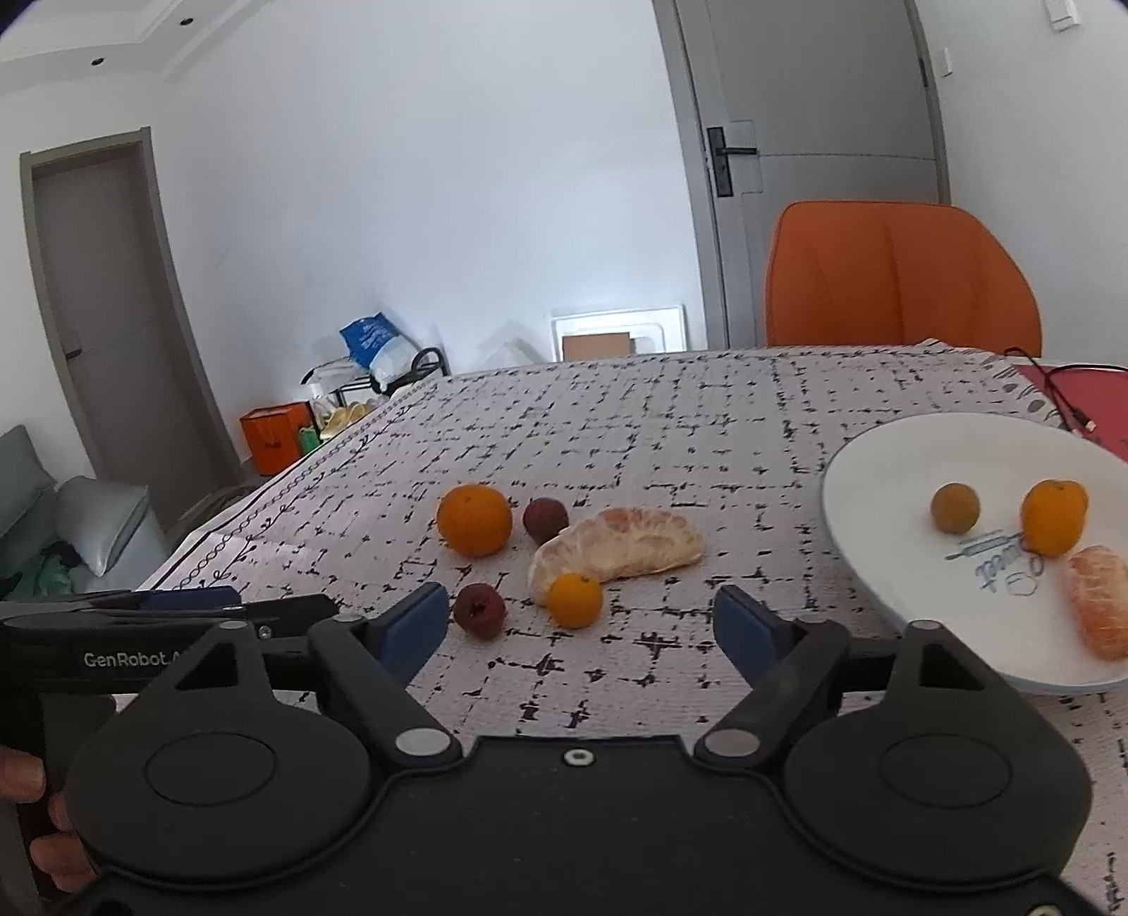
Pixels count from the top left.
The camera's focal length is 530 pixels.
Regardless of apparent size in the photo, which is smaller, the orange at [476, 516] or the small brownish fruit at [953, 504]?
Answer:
small brownish fruit
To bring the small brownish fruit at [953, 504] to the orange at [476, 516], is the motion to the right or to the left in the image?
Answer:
left
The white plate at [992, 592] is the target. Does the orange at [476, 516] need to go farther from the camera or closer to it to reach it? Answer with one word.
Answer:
closer
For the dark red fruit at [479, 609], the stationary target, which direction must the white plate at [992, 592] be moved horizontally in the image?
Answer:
left
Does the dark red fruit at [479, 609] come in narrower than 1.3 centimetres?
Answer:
no
